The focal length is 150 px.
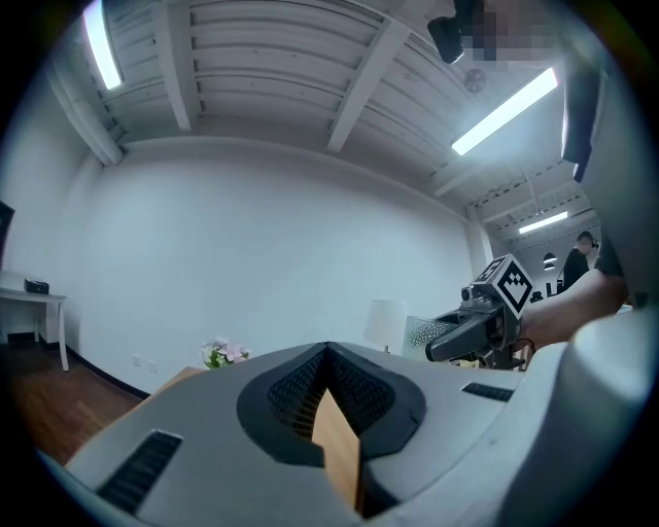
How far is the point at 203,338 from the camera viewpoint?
0.91 metres

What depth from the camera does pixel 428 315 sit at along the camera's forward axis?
5.087 feet

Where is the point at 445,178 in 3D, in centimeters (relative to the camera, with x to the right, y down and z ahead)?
(155.7, -109.7, 164.1)

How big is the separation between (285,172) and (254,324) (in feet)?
4.57

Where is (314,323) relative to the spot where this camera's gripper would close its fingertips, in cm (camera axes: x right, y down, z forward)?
(-11.7, 45.2, 108.6)

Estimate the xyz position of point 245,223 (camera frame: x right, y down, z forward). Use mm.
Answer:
(-691, -311, 1199)

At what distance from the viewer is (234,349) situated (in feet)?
1.28

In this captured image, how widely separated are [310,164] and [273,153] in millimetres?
403

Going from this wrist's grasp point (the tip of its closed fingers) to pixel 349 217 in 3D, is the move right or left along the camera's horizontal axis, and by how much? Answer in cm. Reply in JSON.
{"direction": "right", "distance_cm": 20.1}

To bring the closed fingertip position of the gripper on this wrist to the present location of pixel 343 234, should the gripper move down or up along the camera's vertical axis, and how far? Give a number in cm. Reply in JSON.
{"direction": "up", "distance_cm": 30.3}

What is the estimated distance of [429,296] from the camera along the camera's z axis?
1607 mm

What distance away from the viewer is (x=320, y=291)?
126.5cm

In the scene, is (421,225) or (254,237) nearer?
(254,237)

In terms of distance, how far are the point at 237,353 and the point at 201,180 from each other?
1.58 m

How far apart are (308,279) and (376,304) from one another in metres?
0.78

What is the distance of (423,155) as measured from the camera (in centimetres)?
155.7

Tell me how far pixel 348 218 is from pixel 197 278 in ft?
4.64

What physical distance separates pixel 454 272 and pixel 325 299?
6.313 ft

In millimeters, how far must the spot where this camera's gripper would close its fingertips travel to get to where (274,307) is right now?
1154

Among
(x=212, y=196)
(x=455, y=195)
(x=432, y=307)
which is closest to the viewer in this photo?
(x=212, y=196)

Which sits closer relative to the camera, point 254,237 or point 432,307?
point 254,237

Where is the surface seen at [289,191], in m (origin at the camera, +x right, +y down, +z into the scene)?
(-0.355, -0.642, 1.357)

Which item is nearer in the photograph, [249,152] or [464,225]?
[249,152]

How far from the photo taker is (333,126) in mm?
1319

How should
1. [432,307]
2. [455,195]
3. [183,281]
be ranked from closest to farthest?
[183,281], [432,307], [455,195]

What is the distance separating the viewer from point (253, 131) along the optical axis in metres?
1.24

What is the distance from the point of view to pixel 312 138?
141.2cm
